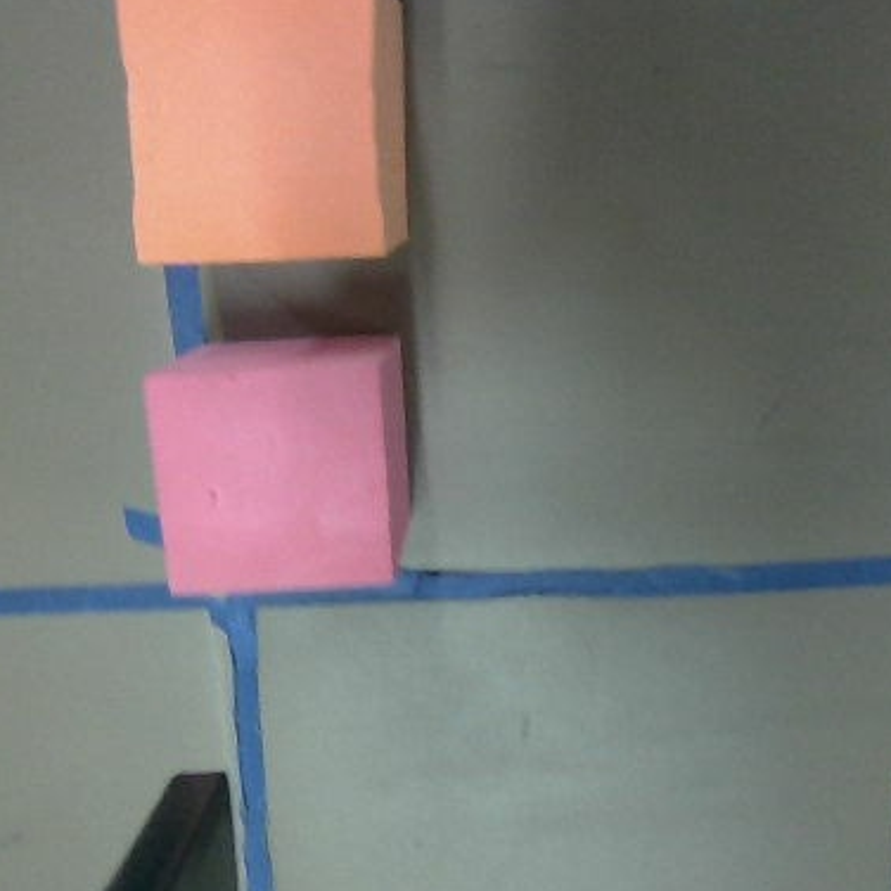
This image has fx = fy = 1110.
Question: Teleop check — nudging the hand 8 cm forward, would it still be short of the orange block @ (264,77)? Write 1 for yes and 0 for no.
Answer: 1

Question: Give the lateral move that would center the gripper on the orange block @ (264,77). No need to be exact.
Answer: Looks like 6 cm to the left.

